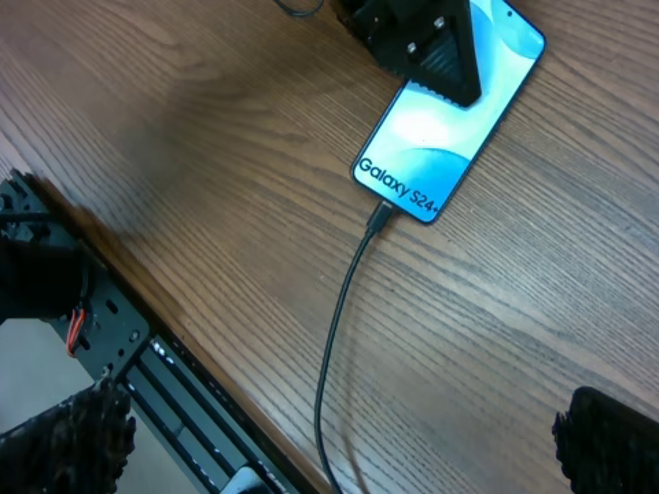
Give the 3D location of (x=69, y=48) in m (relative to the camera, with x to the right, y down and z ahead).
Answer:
(-0.283, -0.217, 0.496)

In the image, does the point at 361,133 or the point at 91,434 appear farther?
the point at 361,133

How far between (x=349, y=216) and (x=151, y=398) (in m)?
0.220

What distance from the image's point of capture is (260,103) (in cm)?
40.2

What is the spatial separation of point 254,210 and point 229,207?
2.5 centimetres

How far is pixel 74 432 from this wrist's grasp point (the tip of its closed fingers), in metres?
0.051

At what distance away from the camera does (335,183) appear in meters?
0.365

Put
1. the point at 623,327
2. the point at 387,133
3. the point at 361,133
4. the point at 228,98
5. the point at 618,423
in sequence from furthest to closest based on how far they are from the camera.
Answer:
the point at 228,98, the point at 361,133, the point at 387,133, the point at 623,327, the point at 618,423

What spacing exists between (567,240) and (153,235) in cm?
34.9

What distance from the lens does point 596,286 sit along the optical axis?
0.949 ft

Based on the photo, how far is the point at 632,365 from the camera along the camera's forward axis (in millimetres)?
276

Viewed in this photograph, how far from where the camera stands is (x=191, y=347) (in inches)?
15.29

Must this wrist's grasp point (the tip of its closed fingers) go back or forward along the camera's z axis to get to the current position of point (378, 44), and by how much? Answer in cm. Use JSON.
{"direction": "forward", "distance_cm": 16.8}

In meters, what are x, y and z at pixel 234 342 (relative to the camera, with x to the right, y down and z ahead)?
(-0.079, 0.079, 0.375)

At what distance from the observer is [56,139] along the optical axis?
481 millimetres

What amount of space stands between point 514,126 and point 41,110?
0.485 m

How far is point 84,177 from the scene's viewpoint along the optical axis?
46.0 cm

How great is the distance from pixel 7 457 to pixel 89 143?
1.526 feet

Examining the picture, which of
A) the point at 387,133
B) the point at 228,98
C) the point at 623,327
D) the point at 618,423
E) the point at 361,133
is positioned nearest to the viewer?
the point at 618,423

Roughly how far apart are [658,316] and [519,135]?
0.154 metres

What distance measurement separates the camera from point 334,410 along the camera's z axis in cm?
33.8

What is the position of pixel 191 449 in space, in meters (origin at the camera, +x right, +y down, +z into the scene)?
(-0.107, 0.158, 0.352)

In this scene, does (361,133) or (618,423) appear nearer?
(618,423)

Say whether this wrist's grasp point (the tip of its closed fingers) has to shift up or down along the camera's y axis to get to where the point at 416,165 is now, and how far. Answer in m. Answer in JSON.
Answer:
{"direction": "up", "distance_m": 0.095}

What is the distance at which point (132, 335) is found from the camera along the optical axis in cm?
38.2

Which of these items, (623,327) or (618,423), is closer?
(618,423)

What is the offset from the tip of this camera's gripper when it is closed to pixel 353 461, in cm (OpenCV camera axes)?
(1.3, 12.4, 23.3)
